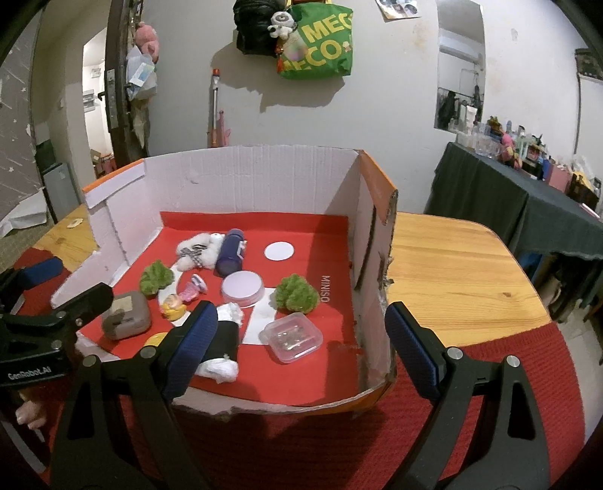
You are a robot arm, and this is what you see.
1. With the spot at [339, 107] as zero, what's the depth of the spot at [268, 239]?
Around -660 mm
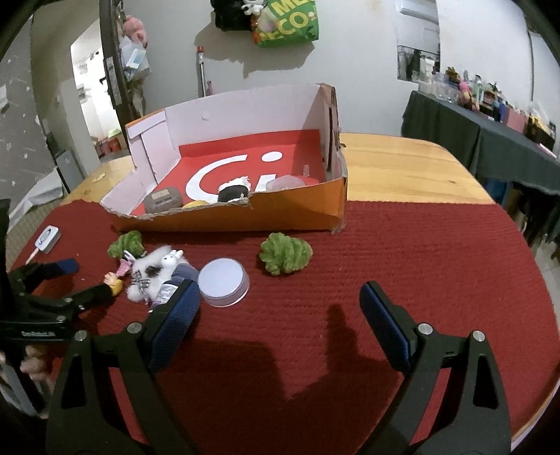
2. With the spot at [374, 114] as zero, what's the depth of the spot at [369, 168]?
Around -719 mm
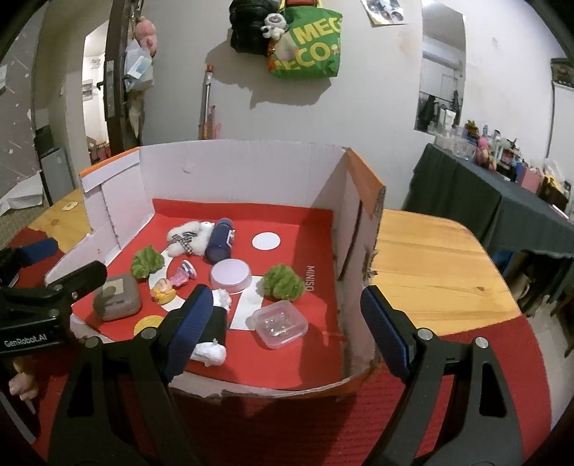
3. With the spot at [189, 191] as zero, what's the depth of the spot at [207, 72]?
Around 640 mm
